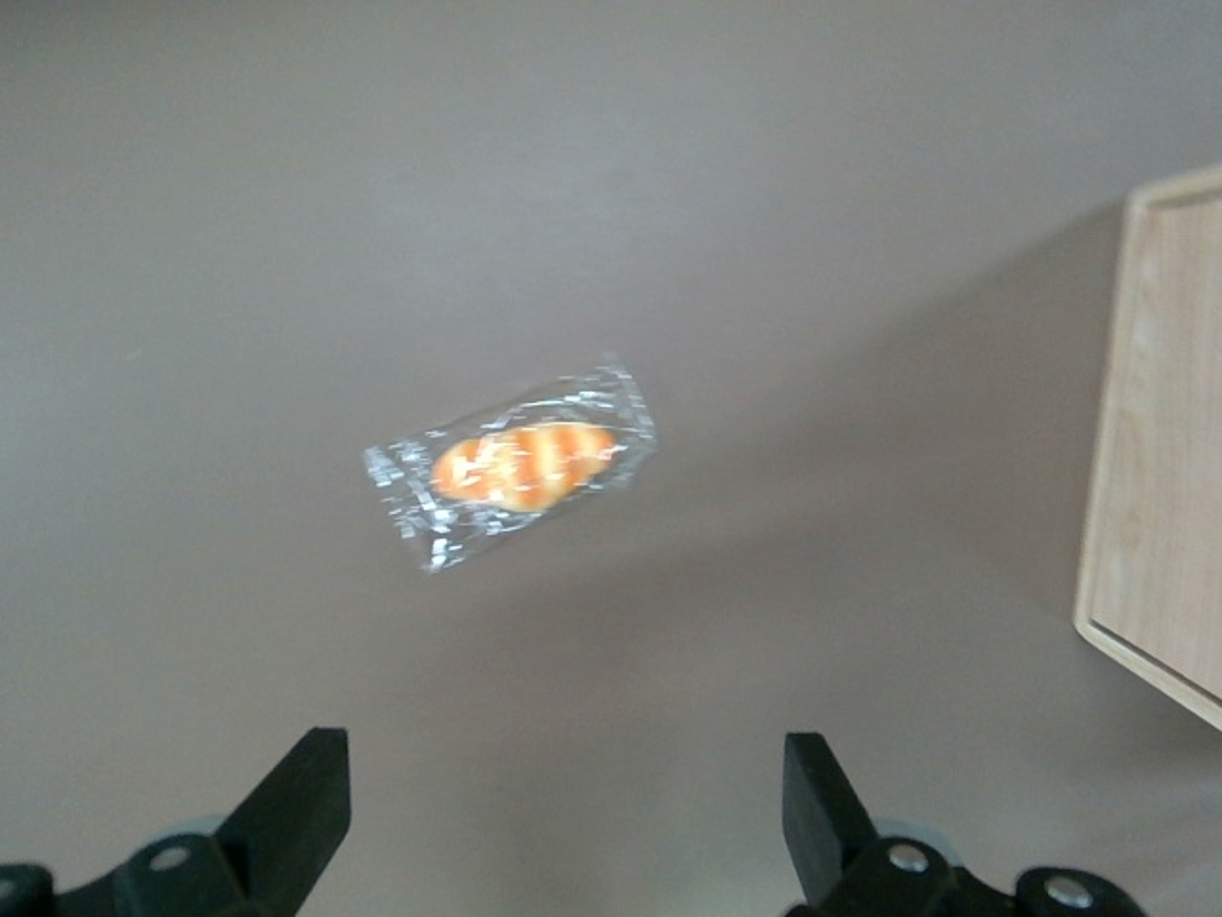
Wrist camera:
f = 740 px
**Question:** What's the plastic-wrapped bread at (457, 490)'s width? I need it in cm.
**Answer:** 8.7 cm

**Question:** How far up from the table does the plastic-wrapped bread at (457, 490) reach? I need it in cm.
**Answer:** 2.4 cm

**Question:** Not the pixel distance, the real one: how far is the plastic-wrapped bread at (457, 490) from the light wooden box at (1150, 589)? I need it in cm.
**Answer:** 48.8 cm

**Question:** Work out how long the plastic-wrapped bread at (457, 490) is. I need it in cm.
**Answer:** 20.6 cm

